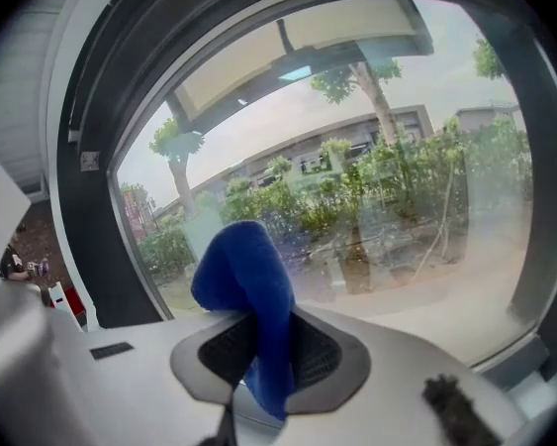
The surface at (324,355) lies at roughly 6 centimeters from the camera.
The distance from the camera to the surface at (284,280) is 9 centimeters.
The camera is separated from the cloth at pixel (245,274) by 9 centimeters.
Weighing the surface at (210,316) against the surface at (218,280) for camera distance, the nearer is the surface at (210,316).
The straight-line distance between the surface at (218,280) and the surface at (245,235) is 4 centimeters.
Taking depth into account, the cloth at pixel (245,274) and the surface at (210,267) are 3 centimeters apart.
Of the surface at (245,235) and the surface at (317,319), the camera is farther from the surface at (245,235).
